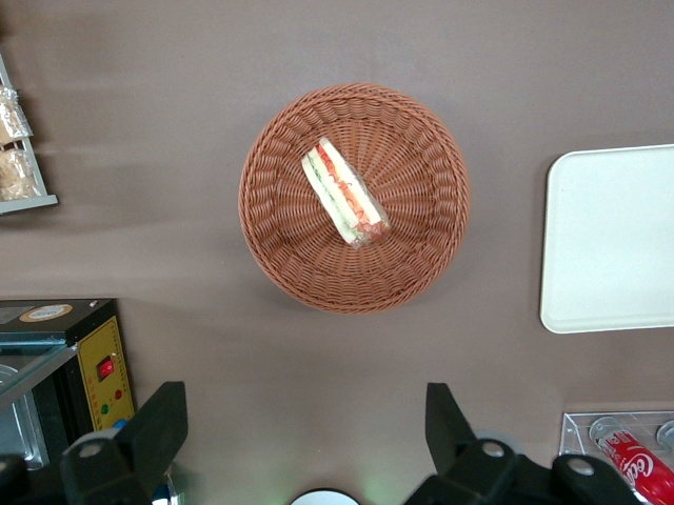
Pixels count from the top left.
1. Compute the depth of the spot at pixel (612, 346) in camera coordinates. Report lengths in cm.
62.6 cm
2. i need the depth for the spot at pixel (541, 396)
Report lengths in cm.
65.1 cm
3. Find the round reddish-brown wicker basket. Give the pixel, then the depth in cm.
(277, 158), 53.7 cm
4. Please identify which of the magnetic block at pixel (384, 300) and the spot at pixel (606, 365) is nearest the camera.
not in frame
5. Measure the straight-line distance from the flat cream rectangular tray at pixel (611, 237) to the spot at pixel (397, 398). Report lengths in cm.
39.8 cm
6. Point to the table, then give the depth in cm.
(158, 316), 62.7 cm
